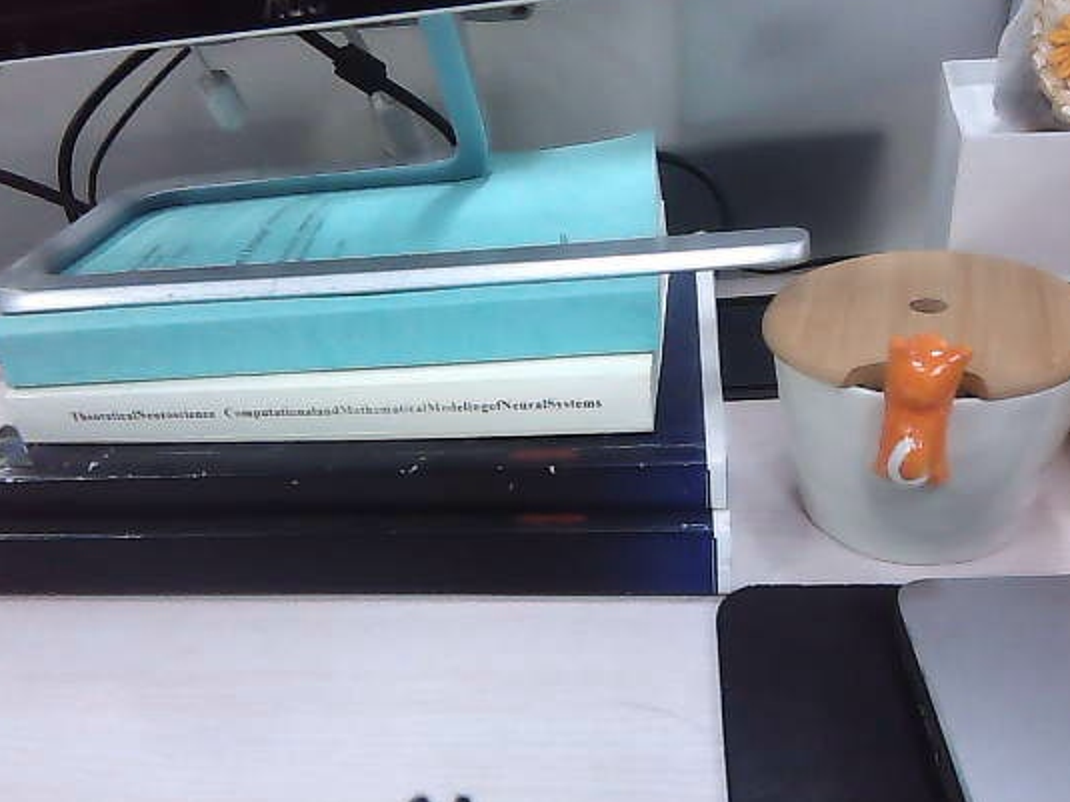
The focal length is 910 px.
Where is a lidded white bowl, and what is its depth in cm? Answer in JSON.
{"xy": [929, 411], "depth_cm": 26.0}
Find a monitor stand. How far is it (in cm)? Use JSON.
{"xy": [387, 263], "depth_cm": 34.0}
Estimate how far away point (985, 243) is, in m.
0.343
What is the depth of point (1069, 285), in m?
0.309
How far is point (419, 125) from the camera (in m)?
0.460
